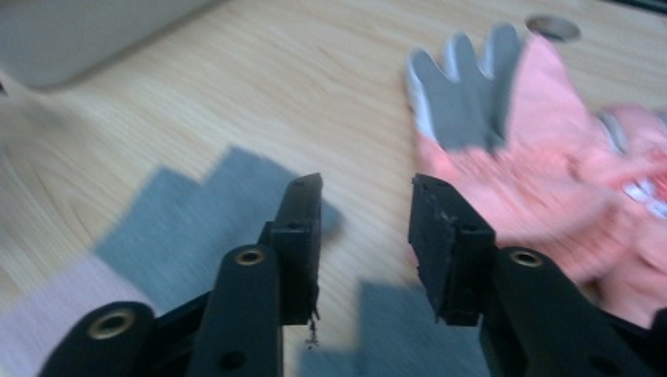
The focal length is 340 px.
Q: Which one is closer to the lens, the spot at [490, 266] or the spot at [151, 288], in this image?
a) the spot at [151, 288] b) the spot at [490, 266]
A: b) the spot at [490, 266]
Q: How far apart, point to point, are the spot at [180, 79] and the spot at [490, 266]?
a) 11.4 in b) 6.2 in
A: a) 11.4 in
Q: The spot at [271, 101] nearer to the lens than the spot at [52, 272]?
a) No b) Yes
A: a) No
